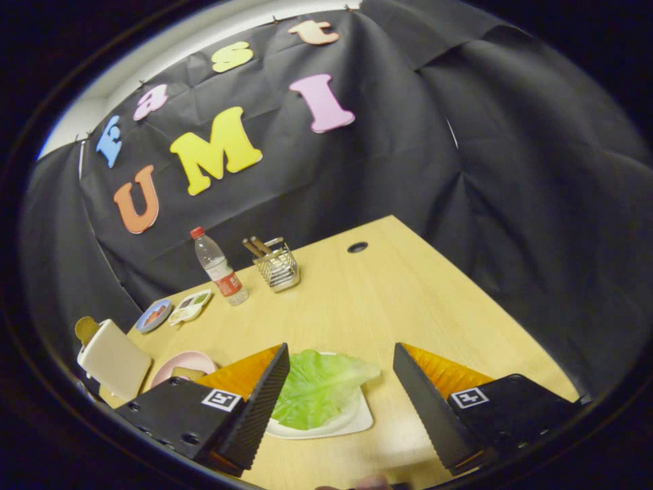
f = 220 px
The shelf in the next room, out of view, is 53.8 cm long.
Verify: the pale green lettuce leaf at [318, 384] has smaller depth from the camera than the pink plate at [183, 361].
Yes.
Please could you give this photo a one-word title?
Robotics
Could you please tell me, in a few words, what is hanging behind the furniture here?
Black fabric curtains
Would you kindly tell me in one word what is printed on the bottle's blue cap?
Red
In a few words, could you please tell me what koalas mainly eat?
Mostly eucalyptus foliage
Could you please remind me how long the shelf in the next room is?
The shelf in the next room is 53.8 cm long.
